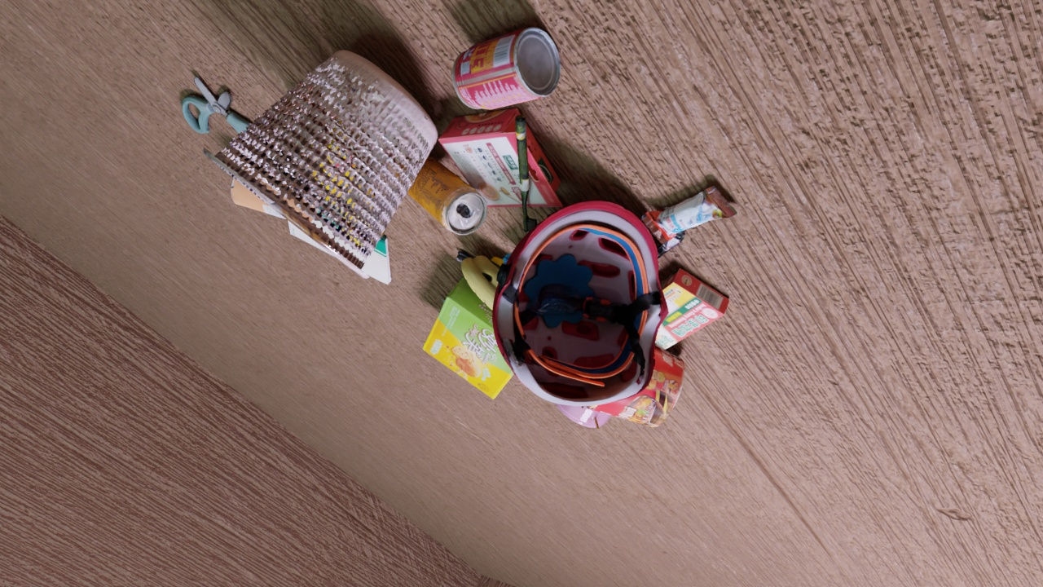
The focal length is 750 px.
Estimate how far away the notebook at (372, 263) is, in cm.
129.5
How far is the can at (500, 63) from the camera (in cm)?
74.3
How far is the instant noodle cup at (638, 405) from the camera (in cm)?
107.4
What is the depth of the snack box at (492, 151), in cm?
87.4
